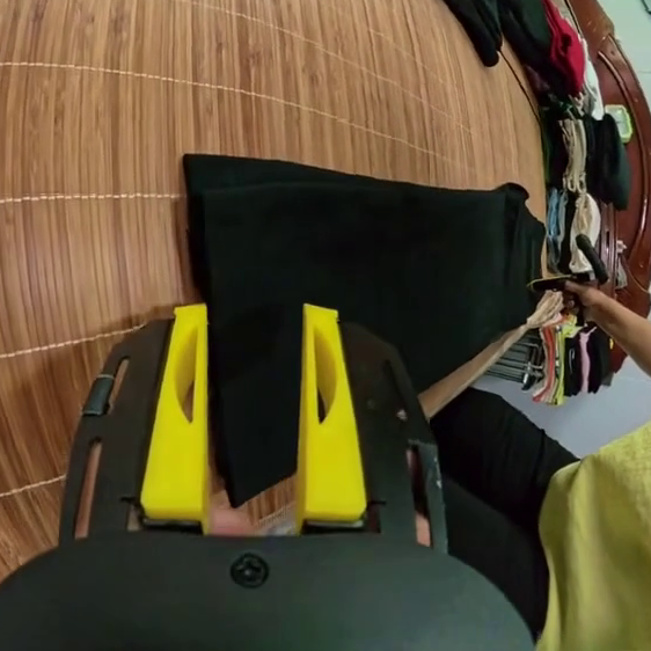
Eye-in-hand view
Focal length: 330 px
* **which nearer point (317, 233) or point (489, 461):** Point (317, 233).
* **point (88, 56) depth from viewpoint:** 9.6 cm.
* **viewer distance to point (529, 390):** 152.2 cm.
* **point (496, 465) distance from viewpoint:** 57.3 cm.
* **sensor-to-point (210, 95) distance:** 15.1 cm.
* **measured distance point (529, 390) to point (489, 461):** 118.8 cm.
